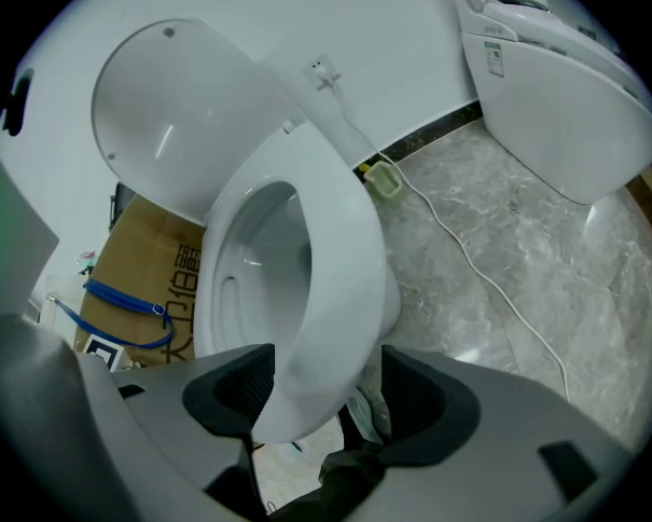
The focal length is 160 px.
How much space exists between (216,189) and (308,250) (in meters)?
0.28

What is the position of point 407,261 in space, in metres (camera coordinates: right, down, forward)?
(0.253, 0.001, 0.473)

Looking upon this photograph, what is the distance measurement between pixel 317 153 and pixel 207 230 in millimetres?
317

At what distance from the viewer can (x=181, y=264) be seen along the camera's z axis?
0.36m

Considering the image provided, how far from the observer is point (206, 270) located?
0.930 feet

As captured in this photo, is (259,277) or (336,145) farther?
(336,145)

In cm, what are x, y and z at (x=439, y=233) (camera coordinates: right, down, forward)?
(34.8, -8.6, 44.2)

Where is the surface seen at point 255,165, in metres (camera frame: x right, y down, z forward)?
(-0.129, -0.179, 0.265)

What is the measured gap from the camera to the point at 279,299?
1.178ft

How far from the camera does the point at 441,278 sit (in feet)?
1.32

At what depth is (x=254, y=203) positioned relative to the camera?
0.29 m

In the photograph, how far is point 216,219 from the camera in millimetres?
315

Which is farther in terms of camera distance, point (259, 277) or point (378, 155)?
point (378, 155)

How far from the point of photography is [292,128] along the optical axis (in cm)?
23.9

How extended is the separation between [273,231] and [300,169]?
0.695ft

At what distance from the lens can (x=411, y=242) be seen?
485 millimetres

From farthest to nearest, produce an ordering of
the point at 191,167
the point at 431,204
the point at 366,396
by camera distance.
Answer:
the point at 431,204 → the point at 366,396 → the point at 191,167

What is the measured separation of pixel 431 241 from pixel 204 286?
0.60m

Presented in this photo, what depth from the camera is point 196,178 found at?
272mm

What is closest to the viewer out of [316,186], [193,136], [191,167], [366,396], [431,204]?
[316,186]

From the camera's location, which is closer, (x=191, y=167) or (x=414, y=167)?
(x=191, y=167)

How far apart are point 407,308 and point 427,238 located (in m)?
0.22

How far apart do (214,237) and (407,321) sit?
527mm
